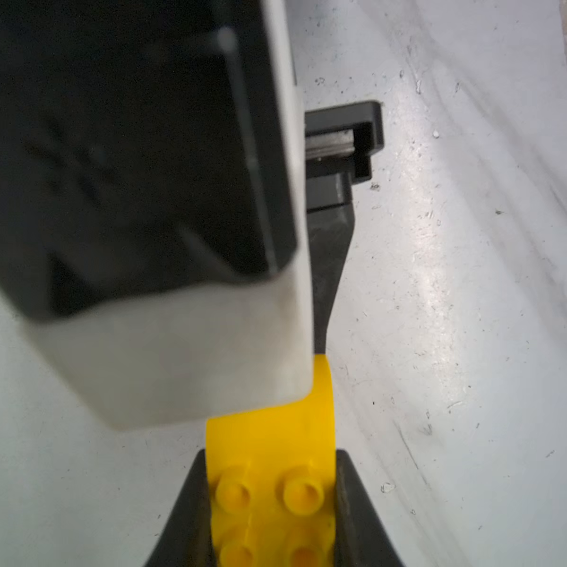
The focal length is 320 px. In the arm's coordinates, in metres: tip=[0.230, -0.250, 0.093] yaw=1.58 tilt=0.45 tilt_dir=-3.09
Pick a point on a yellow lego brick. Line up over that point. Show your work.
Yellow lego brick: pixel (270, 450)
Where the gripper would land: (281, 465)
Offset right in the image ~ -0.003 m
Offset up in the image ~ 0.015 m
Image right, in the arm's axes = (cos(yaw), sin(yaw)) = (cos(1.58), sin(1.58)) = (-0.009, 1.000)
Image up, in the arm's axes = (-sin(yaw), cos(yaw)) = (-1.000, -0.009)
Move = offset right * image right + offset up * image up = -0.003 * (-0.009, 1.000) + 0.015 * (-1.000, -0.009) = (-0.015, -0.003) m
New position = tip + move = (0.230, -0.250) + (-0.015, -0.003) = (0.215, -0.253) m
Distance to move = sqrt((-0.015)**2 + (-0.003)**2) = 0.015 m
Already lined up (within 0.02 m)? 0.015 < 0.02, so yes
